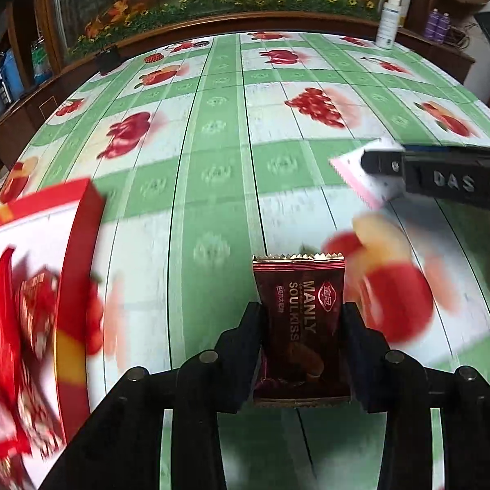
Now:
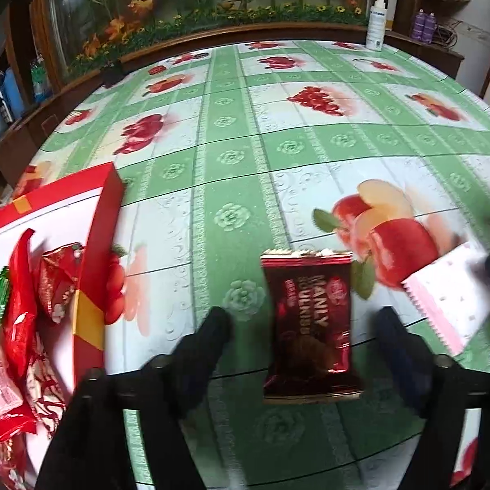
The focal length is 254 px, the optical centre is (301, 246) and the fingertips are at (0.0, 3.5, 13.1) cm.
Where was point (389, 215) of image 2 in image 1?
[384, 259]
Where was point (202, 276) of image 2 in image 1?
[178, 317]
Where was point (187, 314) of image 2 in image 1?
[164, 354]
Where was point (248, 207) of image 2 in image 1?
[230, 238]
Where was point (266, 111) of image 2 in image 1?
[260, 116]
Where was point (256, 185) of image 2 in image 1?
[241, 211]
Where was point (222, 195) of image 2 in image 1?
[203, 221]
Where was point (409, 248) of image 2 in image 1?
[402, 300]
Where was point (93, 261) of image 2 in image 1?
[70, 289]
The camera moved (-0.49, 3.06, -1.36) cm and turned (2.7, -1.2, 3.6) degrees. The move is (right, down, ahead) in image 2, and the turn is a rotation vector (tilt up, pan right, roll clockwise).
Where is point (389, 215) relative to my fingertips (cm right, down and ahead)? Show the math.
In image 1: (384, 259)
Lens distortion: small
Without the rotation = (384, 259) rotated by (-2.7, 1.2, -3.6) degrees = (391, 266)
Disparity in y = 266 − 215 = 51 px
Pixels from centre = 266 − 246 = 20 px
Depth = (focal length × move down − pixels from centre × move ahead) / disparity = (254 × 3.06 − 20 × (-1.36)) / 51 = (777.24 − (-27.2)) / 51 = 804.44 / 51 = 15.8 cm
Right of the camera ≈ 5.7 cm
Down from the camera ≈ -2.0 cm
Offset = (right, down, depth) − fingertips = (5.7, -2.0, 15.8) − (0.0, 3.5, 13.1) = (5.7, -5.5, 2.7) cm
Is that point where the fingertips would close? no
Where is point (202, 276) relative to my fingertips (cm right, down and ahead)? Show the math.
In image 1: (178, 317)
Lens distortion: too large to triangulate
Depth ≈ 13.3 cm
Right of the camera ≈ -5.5 cm
Down from the camera ≈ 1.7 cm
Offset = (right, down, depth) − fingertips = (-5.5, 1.7, 13.3) − (0.0, 3.5, 13.1) = (-5.5, -1.8, 0.2) cm
Is that point where the fingertips would close? no
